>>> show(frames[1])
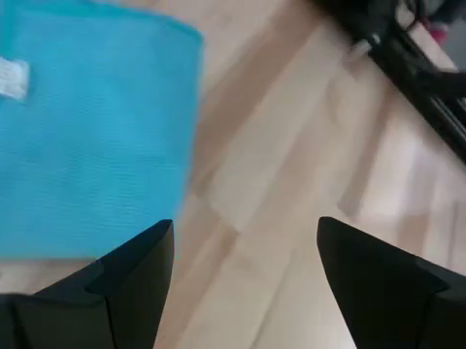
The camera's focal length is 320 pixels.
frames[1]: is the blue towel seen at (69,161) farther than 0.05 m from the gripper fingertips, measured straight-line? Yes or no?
Yes.
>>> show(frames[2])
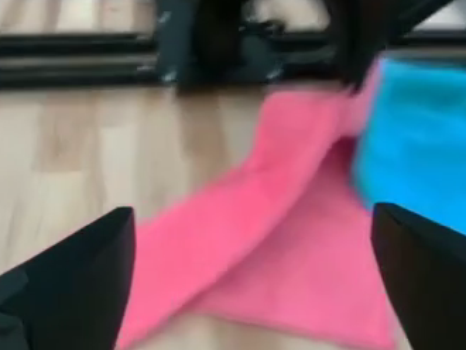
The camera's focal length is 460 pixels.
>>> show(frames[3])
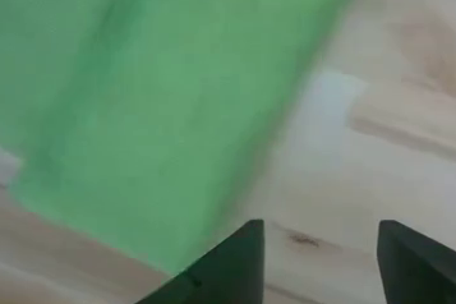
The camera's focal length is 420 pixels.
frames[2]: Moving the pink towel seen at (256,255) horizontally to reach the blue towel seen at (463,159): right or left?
Right.
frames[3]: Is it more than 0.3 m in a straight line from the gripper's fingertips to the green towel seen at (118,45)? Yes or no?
No.
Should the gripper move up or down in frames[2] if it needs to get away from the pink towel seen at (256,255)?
Up.
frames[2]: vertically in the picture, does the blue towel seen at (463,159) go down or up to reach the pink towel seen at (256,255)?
Down.
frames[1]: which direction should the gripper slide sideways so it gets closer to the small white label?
Left.
